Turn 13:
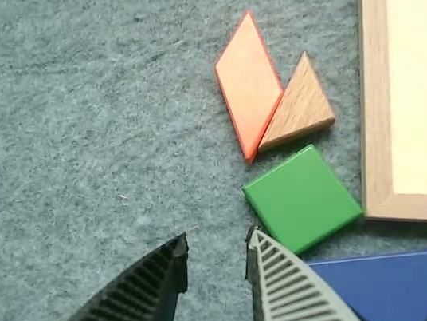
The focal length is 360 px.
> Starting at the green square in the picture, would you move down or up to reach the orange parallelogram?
up
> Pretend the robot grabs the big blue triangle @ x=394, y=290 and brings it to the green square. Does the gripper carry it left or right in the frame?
left
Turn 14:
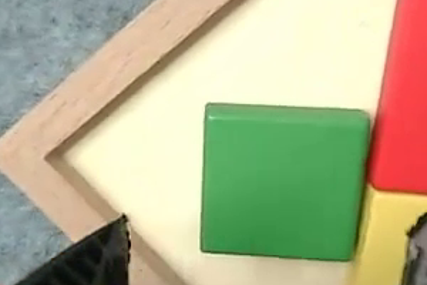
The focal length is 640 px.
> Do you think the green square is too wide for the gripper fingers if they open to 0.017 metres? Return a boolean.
true
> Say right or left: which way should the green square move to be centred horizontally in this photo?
left
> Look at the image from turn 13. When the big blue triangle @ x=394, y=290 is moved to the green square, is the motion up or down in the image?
up
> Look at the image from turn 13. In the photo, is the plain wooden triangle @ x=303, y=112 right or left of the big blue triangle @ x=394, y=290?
left
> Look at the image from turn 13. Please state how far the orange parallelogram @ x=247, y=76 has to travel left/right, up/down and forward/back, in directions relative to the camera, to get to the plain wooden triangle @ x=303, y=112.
0.023 metres right; 0.018 metres down; 0.009 metres back
